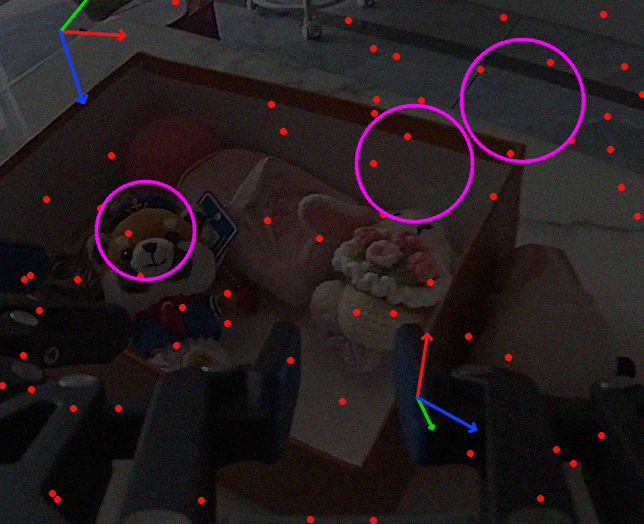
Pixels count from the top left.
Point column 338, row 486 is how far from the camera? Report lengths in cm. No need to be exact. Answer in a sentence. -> From the viewpoint of this photo, point column 338, row 486 is 25 cm away.
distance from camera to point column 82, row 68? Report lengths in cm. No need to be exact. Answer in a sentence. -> From the lens, point column 82, row 68 is about 68 cm away.
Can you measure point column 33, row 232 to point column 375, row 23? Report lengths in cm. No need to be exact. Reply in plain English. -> Straight-line distance, point column 33, row 232 to point column 375, row 23: 122 cm.
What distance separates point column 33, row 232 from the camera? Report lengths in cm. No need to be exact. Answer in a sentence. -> Along the camera's viewing axis, point column 33, row 232 is 42 cm out.
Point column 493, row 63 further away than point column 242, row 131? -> yes
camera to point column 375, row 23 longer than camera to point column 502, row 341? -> yes
